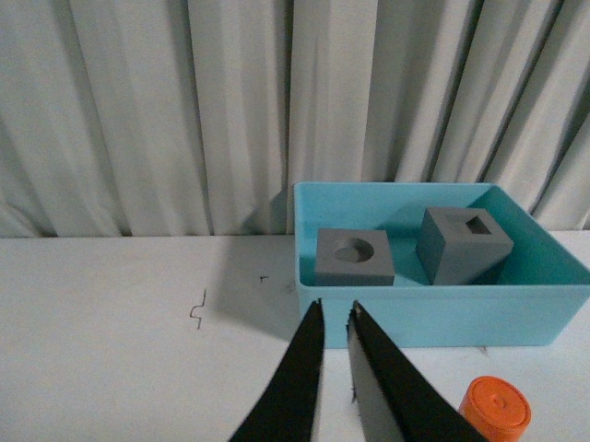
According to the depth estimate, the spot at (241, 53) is 445 mm from the camera.
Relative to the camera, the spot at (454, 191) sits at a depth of 573 mm.
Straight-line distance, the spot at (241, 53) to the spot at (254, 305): 317 mm.
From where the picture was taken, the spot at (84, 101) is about 478 mm away.
